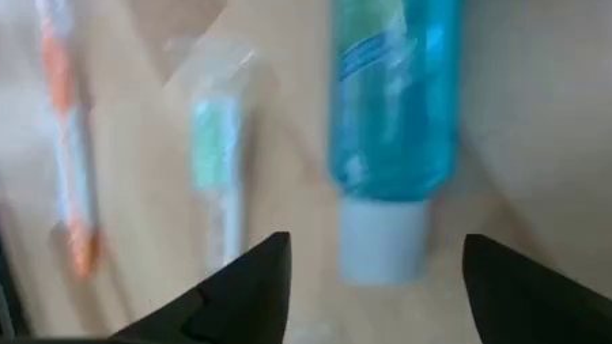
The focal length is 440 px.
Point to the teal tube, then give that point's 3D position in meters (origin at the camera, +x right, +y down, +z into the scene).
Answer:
(393, 80), at (0.018, -0.019, 0.091)

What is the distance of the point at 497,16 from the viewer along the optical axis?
9.9 centimetres

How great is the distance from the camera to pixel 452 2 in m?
0.09

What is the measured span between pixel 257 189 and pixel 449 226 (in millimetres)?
66

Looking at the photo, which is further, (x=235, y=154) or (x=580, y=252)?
(x=235, y=154)

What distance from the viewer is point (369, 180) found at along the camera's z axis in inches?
3.79

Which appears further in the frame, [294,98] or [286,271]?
[294,98]

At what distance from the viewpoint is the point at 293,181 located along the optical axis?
0.14 meters

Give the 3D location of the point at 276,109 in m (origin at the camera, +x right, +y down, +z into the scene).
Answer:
(-0.009, -0.020, 0.142)

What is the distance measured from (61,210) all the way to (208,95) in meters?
0.12

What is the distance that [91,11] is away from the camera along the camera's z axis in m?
0.21

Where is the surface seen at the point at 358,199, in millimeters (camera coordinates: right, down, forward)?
(12, 6, 100)

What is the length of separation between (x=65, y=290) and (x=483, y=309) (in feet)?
0.73

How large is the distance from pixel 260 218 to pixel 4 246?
222mm

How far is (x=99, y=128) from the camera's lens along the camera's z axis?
209 mm

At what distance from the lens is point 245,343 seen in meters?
0.07

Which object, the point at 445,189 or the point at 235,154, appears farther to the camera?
the point at 235,154

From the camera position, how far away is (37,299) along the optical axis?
26.2cm
